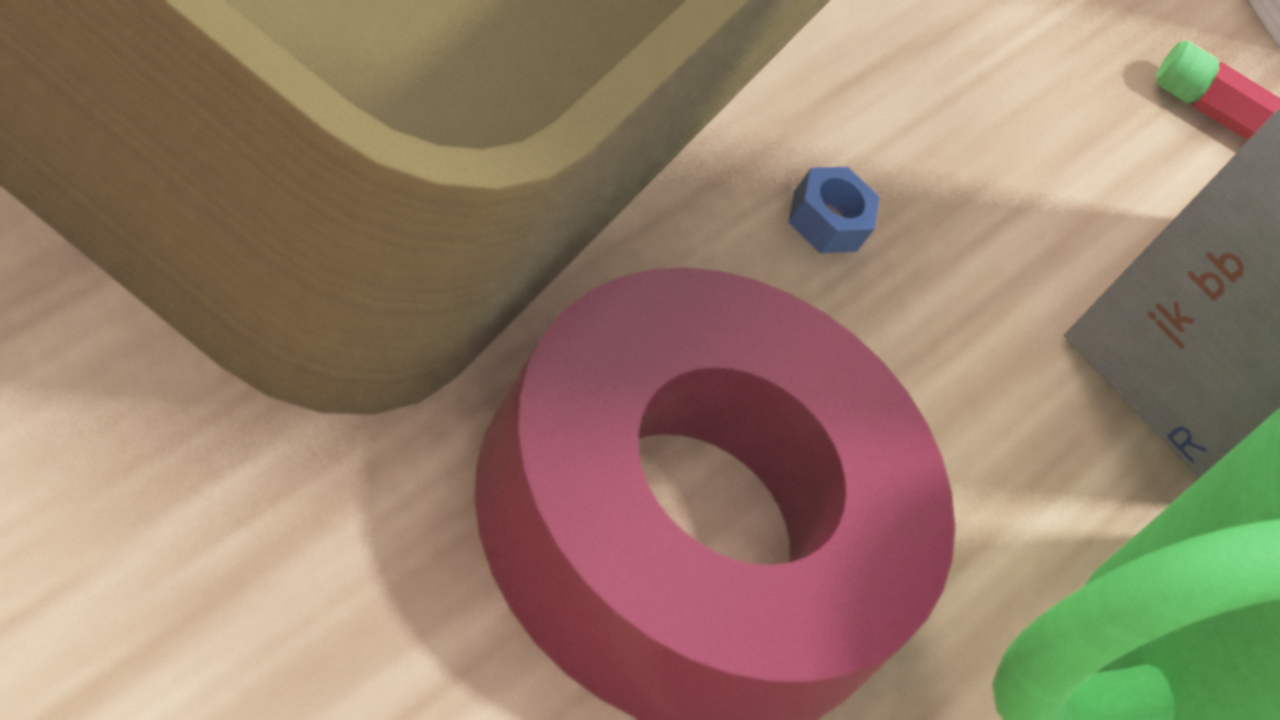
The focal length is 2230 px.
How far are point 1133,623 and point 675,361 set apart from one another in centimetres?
7.9

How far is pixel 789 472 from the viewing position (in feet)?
1.089

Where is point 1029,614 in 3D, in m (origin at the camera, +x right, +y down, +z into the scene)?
(0.060, 0.039, 0.343)

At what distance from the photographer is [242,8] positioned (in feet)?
1.134

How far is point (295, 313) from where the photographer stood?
297mm

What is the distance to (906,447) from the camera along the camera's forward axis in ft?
1.071

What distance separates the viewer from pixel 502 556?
0.307m

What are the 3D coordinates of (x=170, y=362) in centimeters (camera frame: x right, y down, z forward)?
(-6.5, 0.0, 30.9)

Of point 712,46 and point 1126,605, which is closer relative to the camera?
point 1126,605

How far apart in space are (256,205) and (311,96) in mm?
20

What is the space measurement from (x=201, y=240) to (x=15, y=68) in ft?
0.110

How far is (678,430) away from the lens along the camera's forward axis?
335mm

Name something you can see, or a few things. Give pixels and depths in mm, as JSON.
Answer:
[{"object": "nut", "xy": [842, 198], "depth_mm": 373}]

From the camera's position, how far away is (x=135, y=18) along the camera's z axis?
277mm

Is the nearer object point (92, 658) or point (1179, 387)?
point (92, 658)

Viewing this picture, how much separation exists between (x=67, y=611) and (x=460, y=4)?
129 mm

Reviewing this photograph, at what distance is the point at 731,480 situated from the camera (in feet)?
1.101

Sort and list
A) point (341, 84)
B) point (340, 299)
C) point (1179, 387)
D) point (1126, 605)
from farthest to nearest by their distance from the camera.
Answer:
point (1179, 387), point (341, 84), point (340, 299), point (1126, 605)
